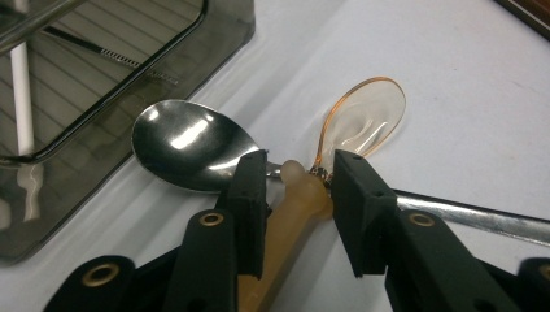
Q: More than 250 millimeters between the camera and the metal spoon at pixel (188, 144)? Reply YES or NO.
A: NO
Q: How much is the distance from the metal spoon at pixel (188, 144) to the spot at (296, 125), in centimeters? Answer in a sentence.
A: The metal spoon at pixel (188, 144) and the spot at (296, 125) are 4.9 centimeters apart.
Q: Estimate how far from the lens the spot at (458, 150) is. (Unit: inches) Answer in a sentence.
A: The distance between the lens and the spot at (458, 150) is 4.8 inches.
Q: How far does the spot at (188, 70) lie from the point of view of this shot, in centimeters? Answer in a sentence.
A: The camera is separated from the spot at (188, 70) by 12.0 centimeters.
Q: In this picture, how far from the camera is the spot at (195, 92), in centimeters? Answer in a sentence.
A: The range from the camera to the spot at (195, 92) is 13.3 centimeters.
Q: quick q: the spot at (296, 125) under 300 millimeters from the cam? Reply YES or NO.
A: YES
